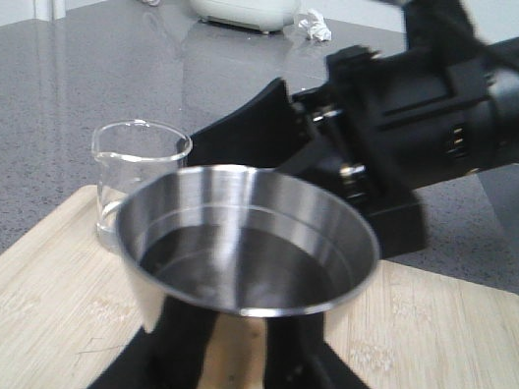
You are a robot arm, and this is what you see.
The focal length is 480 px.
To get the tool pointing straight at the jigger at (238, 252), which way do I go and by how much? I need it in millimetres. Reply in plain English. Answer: Just 3 mm right and 24 mm up.
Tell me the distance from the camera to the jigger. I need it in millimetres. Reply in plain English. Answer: Depth: 113 mm.
